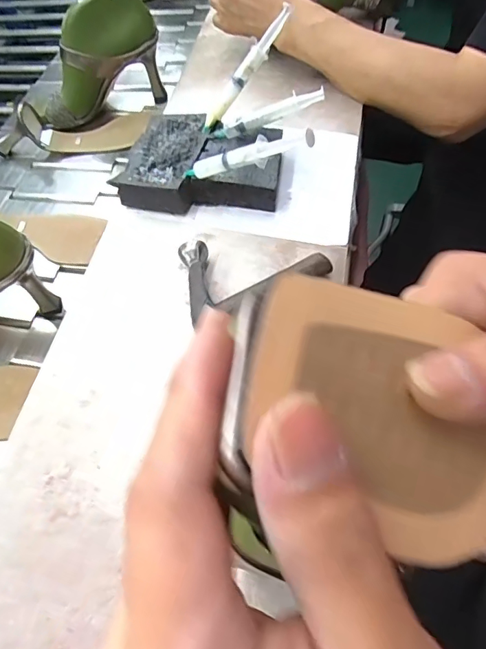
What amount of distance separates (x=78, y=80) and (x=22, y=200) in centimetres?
18.8

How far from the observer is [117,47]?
0.634 m

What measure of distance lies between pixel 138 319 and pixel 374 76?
38.5 centimetres

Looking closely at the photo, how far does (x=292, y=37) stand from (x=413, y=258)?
0.433 metres

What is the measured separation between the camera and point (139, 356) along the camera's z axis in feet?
1.311

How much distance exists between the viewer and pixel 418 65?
517 mm

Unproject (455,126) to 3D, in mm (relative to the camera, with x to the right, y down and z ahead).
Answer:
(239, -224, 533)

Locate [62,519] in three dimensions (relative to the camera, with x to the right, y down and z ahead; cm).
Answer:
(-12.9, 13.9, 33.4)

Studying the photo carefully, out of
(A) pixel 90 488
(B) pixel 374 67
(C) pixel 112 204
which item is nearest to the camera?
(A) pixel 90 488

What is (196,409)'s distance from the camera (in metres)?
0.108

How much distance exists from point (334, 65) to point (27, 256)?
416mm

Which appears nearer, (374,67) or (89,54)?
(374,67)

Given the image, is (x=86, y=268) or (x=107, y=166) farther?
(x=107, y=166)

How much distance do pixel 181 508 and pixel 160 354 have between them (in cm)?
30.9

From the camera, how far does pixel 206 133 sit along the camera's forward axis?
1.663ft

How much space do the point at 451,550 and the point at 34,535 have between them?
0.293 meters

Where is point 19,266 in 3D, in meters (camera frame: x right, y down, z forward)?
(-0.208, -0.054, 0.428)

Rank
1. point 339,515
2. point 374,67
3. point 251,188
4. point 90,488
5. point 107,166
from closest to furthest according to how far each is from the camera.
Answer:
point 339,515
point 90,488
point 251,188
point 374,67
point 107,166

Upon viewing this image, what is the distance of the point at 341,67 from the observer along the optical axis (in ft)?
1.810

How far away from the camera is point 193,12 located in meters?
0.868

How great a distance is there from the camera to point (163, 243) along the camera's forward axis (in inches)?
18.75

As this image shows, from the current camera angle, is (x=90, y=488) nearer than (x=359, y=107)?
Yes

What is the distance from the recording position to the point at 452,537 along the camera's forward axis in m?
0.142
